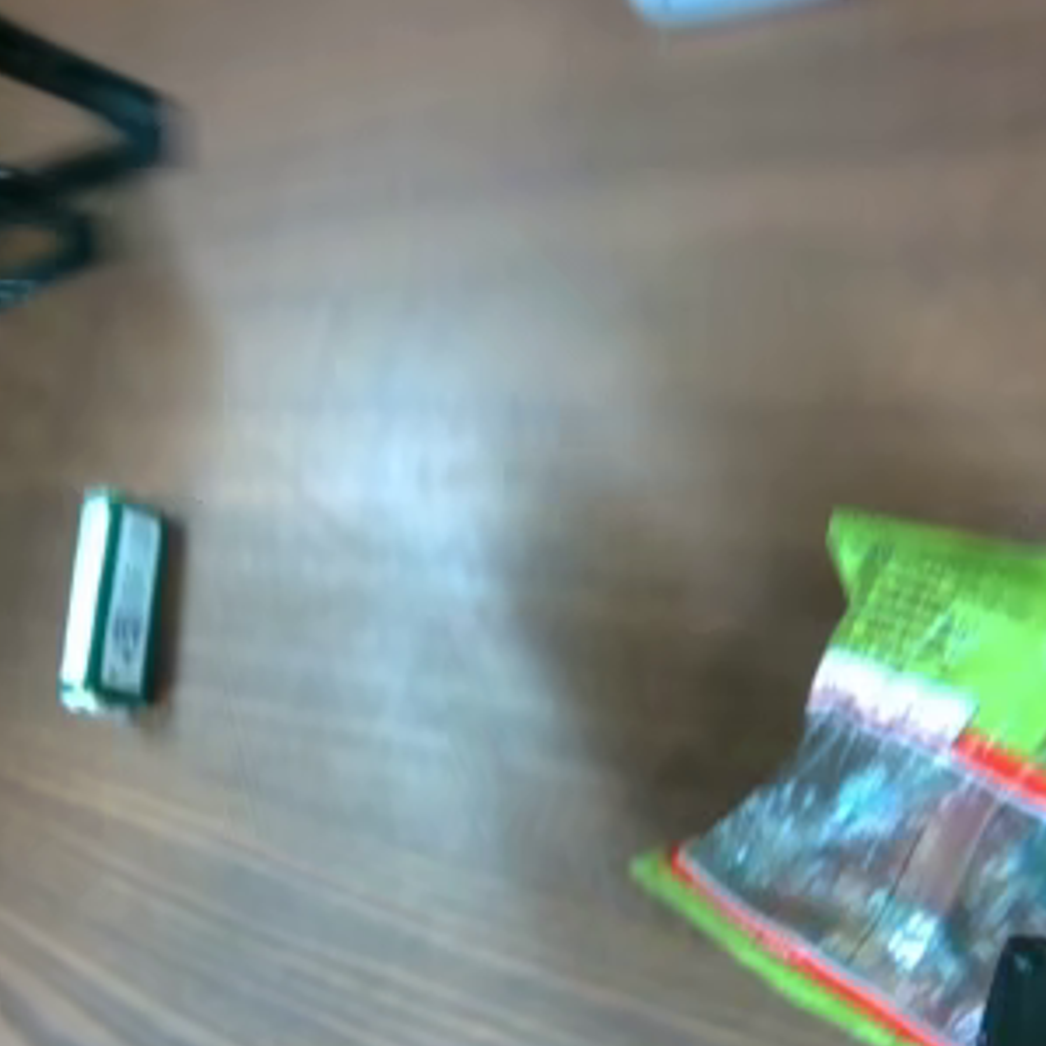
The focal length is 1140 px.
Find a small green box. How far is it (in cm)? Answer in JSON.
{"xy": [110, 659], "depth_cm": 50.3}
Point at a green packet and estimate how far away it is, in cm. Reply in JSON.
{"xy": [1044, 781], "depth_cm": 29.6}
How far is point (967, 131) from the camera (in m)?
0.386
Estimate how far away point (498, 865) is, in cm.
40.9
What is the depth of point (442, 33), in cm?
52.9
